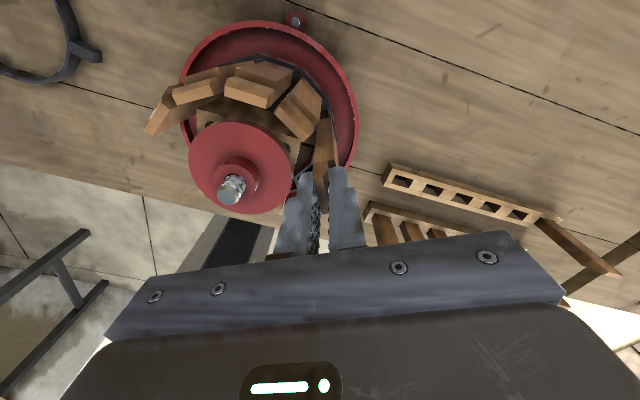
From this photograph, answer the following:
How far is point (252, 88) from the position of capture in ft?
0.465

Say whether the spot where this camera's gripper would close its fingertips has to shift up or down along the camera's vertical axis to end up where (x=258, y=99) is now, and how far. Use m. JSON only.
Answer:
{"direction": "up", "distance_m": 0.051}

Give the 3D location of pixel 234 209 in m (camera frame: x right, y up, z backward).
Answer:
(-0.078, -0.009, -0.207)

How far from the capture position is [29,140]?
0.346 metres

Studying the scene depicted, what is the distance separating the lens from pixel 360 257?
0.206ft

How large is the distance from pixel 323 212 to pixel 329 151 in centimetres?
4.4

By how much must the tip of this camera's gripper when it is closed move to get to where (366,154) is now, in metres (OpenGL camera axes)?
(0.067, 0.057, -0.191)

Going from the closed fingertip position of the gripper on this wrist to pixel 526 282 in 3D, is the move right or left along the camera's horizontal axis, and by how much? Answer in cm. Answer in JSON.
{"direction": "right", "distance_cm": 4.0}

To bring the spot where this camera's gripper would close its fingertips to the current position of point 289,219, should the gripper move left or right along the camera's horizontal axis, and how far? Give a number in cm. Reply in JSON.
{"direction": "left", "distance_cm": 1.8}

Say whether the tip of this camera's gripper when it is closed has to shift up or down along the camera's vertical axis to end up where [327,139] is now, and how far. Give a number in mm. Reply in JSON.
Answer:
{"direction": "up", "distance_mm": 36}

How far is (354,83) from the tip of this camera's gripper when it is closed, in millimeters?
199

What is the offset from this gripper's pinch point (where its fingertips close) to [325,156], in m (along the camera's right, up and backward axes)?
(0.000, 0.017, 0.001)

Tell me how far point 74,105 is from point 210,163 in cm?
30.6

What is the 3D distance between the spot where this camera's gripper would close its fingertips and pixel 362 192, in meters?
0.239

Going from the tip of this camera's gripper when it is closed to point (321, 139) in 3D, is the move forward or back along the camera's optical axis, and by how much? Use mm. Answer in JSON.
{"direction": "forward", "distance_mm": 30}

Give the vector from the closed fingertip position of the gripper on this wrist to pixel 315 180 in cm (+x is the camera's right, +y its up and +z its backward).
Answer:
(-0.6, -0.1, 2.2)

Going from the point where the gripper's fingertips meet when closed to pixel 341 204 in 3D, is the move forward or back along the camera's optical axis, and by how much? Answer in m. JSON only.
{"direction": "back", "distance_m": 0.045}

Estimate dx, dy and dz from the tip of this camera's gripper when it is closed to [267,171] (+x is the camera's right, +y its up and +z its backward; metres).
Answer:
(-0.046, 0.011, -0.031)

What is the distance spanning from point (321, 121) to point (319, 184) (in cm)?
12.0

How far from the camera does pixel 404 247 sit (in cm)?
6.2
